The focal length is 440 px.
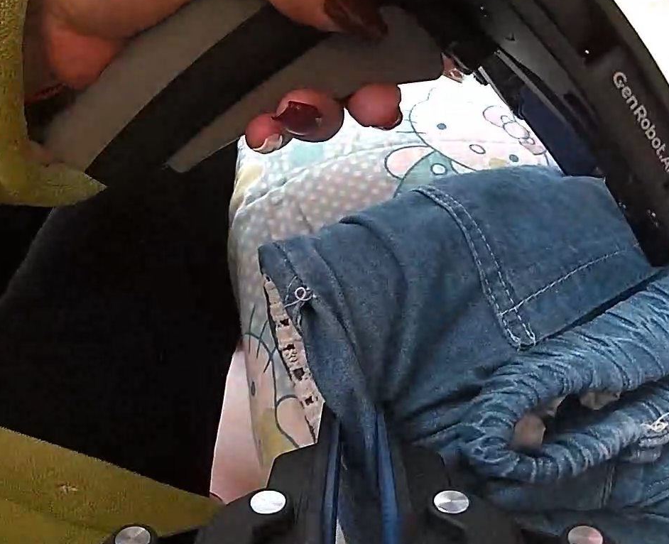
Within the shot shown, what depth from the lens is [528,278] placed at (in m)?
0.131

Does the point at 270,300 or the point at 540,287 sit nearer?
the point at 540,287

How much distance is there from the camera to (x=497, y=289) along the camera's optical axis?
131mm

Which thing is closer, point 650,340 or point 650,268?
point 650,340

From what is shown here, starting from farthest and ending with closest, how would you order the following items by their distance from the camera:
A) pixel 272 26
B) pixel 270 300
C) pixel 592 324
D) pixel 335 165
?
pixel 335 165 > pixel 270 300 > pixel 592 324 > pixel 272 26

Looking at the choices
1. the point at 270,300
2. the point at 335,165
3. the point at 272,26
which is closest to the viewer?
the point at 272,26

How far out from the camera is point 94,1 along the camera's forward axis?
3.24 inches

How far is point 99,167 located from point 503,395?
0.446 ft

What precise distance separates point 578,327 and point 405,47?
0.098m

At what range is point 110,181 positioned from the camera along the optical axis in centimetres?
12.1

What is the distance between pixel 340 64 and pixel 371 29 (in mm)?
17

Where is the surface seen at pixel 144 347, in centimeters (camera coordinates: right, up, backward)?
(-9.8, -3.7, -20.6)

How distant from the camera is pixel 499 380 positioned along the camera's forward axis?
0.115 metres

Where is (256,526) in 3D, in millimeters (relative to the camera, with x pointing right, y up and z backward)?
(-15, -47, -70)

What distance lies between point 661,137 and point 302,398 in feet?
0.440

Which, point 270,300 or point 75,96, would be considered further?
point 270,300

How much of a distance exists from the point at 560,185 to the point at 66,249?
0.811 feet

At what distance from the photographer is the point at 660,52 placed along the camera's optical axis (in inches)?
13.24

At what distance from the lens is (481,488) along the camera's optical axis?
0.350 ft

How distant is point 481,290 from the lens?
0.133 metres

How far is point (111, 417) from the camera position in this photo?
18.6 cm

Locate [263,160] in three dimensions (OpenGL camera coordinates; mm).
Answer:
(-38, 59, -224)

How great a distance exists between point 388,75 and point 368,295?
0.065 meters
